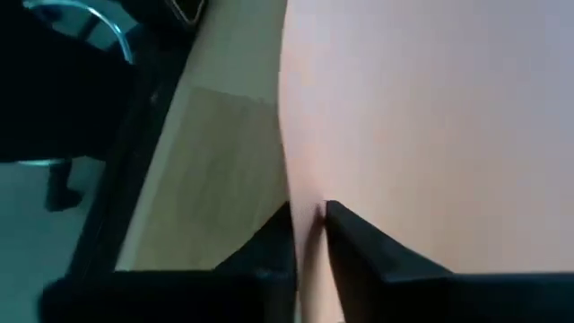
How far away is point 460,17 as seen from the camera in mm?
143

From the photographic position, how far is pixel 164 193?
0.454 feet

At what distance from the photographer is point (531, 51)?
0.455ft

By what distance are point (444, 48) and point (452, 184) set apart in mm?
66

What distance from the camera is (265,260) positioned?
0.061 meters

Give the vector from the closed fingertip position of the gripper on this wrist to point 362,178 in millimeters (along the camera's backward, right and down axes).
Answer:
(-21, 23, -12)

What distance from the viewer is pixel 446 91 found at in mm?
137

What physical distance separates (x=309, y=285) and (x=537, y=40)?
0.159m

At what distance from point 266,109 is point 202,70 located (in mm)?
39

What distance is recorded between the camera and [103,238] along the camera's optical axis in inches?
5.30

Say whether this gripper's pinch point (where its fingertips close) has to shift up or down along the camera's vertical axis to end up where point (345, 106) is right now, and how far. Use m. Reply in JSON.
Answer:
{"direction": "up", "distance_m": 0.045}

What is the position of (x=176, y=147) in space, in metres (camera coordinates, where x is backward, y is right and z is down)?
(-0.141, -0.054, -0.007)

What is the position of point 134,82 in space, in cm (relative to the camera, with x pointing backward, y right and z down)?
(-14.5, -7.7, -4.0)

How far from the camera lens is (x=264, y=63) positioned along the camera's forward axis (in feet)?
0.480

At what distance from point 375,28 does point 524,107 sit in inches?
3.13

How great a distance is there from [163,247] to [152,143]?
0.050 metres

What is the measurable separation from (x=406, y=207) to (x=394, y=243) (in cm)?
6.5

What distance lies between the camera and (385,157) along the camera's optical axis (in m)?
0.132

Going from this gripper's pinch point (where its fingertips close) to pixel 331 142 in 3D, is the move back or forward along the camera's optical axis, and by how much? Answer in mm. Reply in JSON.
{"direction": "forward", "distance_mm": 25}

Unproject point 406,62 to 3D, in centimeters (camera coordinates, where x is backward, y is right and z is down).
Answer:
(-13.9, 5.8, -4.8)

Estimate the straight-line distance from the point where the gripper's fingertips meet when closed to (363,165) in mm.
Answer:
37

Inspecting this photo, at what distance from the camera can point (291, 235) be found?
74 mm
